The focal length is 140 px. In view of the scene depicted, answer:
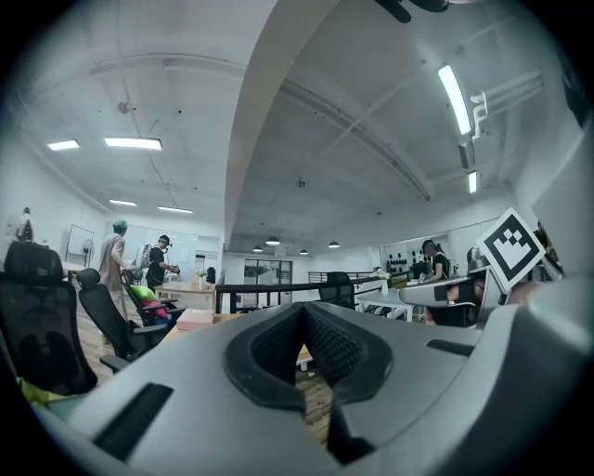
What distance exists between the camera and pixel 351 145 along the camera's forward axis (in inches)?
98.08

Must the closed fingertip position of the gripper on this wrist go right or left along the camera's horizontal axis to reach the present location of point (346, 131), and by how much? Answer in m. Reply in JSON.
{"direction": "right", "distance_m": 0.737}

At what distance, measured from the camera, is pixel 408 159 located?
247.3cm

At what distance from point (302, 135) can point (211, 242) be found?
537.2 cm

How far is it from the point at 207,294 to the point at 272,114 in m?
3.31

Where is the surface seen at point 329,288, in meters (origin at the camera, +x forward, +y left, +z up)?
(1.655, -0.381, -0.659)

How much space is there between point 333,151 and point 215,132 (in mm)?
2457

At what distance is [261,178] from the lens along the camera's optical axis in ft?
11.92

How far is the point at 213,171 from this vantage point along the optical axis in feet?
10.87

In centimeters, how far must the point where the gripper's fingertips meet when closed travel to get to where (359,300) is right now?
210.4

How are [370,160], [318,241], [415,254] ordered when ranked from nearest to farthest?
[370,160]
[415,254]
[318,241]

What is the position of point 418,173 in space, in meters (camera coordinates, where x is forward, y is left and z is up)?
(2.867, -3.140, 1.645)

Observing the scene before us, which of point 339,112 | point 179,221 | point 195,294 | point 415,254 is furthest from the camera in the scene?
point 415,254

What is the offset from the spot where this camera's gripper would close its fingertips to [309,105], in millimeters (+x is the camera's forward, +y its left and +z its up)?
(1464, -139, 1911)

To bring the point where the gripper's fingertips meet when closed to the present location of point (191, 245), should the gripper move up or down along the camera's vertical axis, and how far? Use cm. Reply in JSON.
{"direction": "down", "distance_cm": 34.6}

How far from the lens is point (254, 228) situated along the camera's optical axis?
6.89 meters

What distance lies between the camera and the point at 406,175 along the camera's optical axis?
9.908 feet

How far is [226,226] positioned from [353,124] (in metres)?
3.33

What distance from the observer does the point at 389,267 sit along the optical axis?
6.05 meters

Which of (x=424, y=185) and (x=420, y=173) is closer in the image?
(x=420, y=173)

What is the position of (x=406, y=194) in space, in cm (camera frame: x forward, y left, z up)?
(408.6, -375.3, 142.3)

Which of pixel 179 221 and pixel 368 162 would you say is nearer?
pixel 368 162

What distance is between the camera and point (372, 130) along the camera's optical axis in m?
1.95

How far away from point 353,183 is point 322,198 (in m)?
1.23

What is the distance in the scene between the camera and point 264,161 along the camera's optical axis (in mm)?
3033

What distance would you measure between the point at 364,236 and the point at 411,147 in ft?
14.58

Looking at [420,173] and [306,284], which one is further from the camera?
[420,173]
